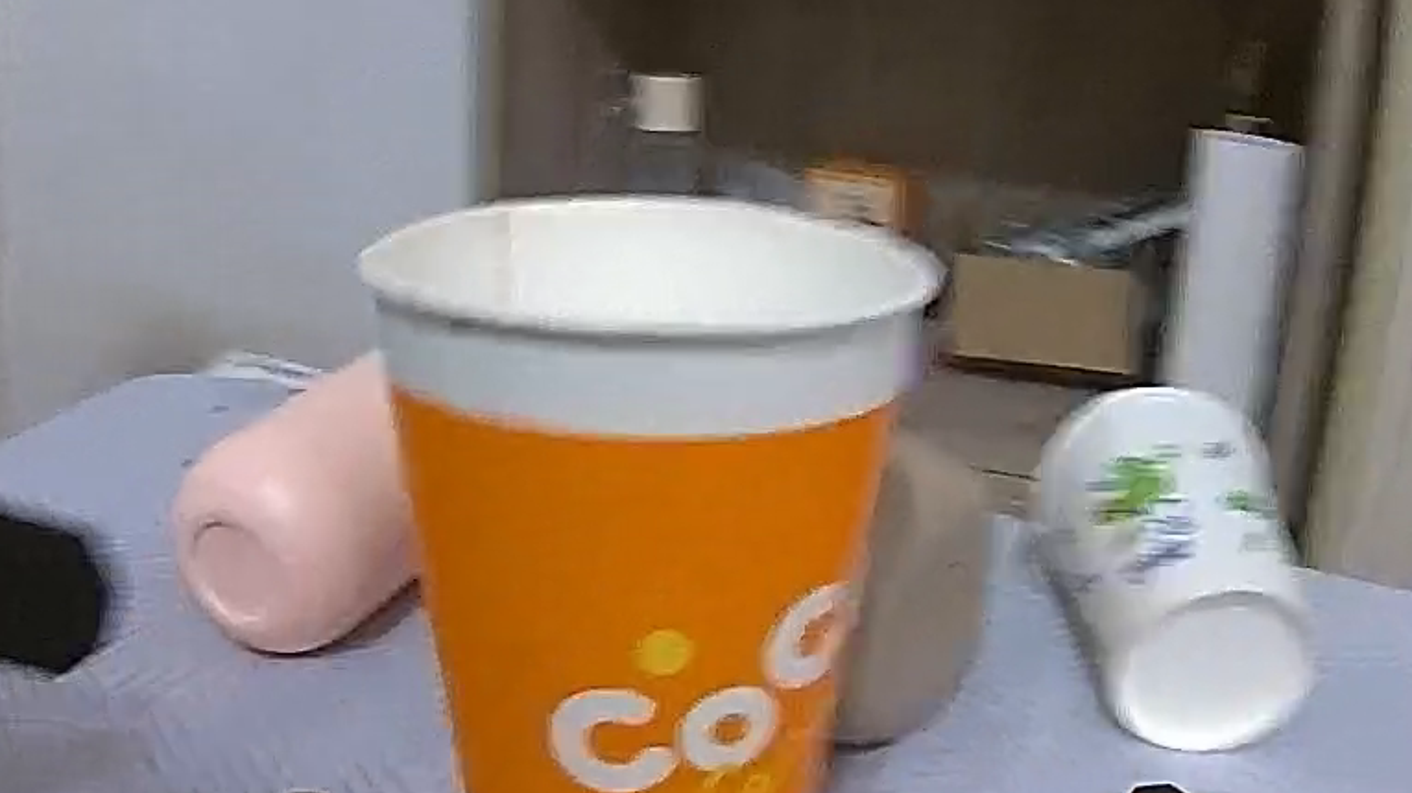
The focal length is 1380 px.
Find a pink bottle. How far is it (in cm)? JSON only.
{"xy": [288, 517], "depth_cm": 32.9}
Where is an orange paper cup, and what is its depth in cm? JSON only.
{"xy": [648, 401], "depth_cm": 18.8}
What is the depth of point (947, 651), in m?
0.33
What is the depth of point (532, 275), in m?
0.25
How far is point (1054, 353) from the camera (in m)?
0.82
